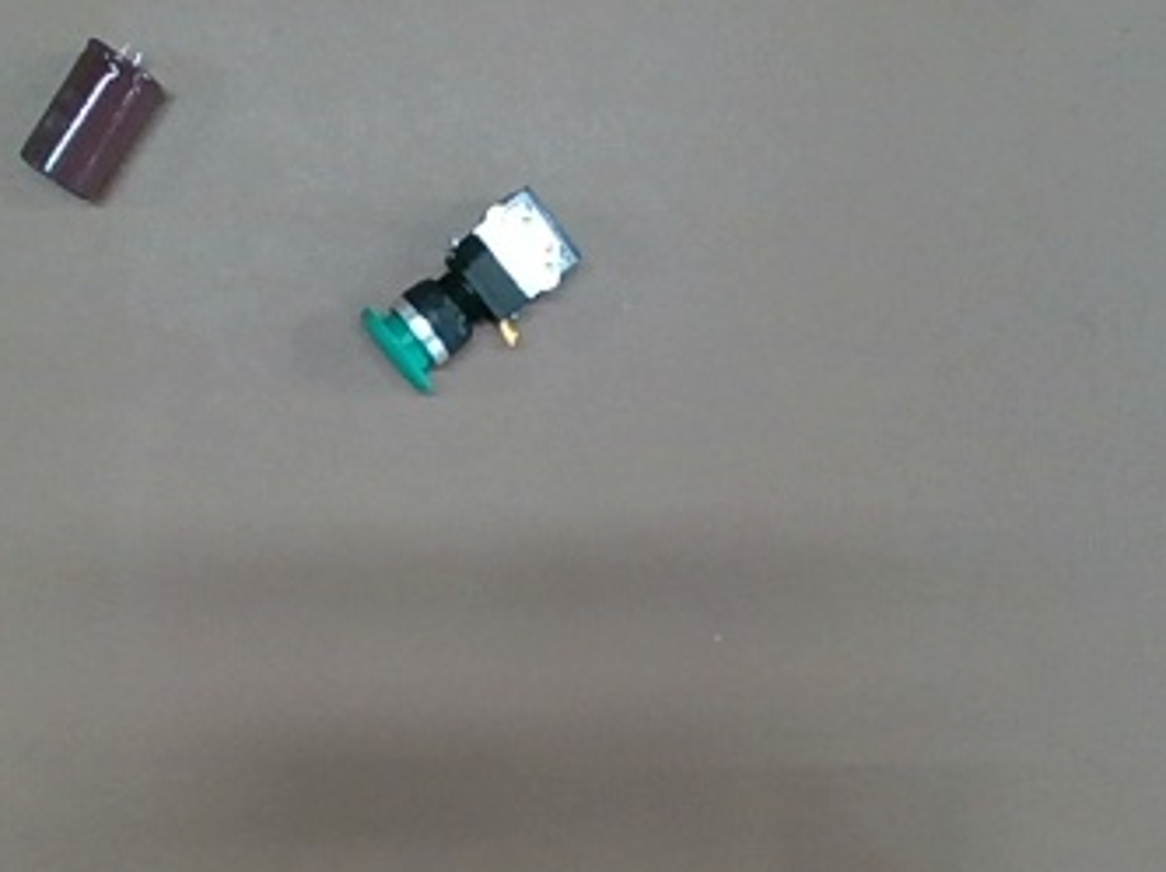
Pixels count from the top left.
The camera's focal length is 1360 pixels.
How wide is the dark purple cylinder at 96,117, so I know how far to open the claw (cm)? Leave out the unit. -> 3.1
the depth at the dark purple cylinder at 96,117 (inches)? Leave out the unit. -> 19.2
